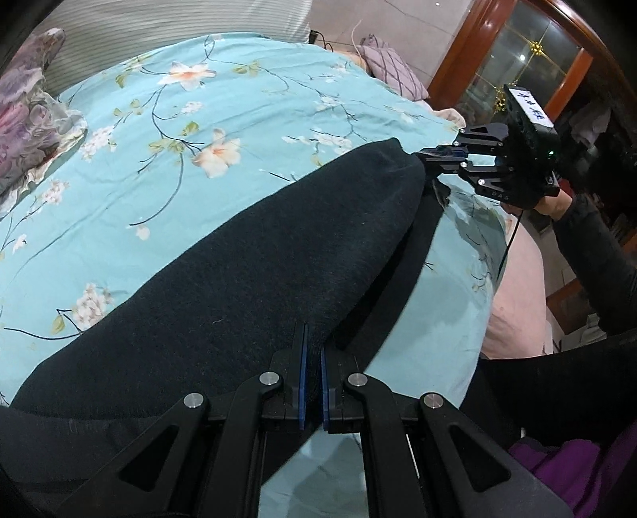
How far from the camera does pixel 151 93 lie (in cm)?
24.4

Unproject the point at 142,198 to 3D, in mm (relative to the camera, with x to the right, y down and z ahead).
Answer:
(-161, -65, 183)

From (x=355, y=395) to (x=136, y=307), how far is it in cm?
13.4

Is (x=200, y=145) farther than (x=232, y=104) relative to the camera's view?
No

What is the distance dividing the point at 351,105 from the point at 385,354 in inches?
14.89

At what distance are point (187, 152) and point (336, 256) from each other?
19.5cm

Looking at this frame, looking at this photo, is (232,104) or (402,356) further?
(232,104)

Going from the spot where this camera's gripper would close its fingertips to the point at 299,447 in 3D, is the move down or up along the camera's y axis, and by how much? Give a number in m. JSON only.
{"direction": "down", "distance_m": 0.083}

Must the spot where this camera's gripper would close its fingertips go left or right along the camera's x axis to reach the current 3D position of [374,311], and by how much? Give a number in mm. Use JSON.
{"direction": "right", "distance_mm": 47}

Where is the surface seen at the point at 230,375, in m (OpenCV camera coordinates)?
(-0.046, 0.060, 0.122)

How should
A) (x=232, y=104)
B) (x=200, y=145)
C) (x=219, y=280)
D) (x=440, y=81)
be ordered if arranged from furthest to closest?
(x=440, y=81) → (x=232, y=104) → (x=200, y=145) → (x=219, y=280)

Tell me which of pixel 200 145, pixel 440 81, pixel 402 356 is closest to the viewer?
pixel 402 356

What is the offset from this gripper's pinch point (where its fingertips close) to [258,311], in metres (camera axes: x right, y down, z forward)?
(-0.031, -0.009, 0.008)

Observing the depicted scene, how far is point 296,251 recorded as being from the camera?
0.162m

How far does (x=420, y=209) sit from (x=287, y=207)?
15.6 centimetres

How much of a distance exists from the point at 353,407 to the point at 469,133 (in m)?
0.310

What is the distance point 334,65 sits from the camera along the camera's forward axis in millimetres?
468

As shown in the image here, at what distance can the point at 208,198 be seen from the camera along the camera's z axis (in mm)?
199

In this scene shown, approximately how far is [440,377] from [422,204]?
0.187 metres

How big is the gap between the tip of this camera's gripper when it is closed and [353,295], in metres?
0.037

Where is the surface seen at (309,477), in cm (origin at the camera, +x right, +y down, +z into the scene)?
(-0.2, 14.2, 12.1)

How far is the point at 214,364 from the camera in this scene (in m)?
0.120

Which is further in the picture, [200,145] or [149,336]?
[200,145]

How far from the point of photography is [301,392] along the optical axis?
0.234 ft

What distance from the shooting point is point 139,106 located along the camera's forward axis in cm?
23.0

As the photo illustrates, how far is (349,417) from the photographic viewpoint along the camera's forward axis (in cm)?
6.3

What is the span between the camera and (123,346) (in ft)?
0.351
